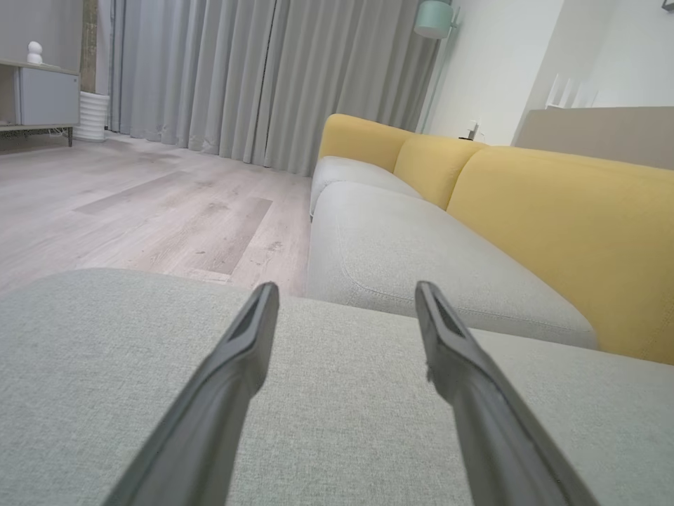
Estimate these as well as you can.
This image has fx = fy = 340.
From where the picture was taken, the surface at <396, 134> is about 268 cm away.
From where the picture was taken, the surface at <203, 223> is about 163 cm away.
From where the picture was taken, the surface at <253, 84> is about 329 cm away.
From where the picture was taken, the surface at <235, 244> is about 149 cm away.
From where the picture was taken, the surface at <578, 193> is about 86 cm away.
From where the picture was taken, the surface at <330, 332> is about 35 cm away.
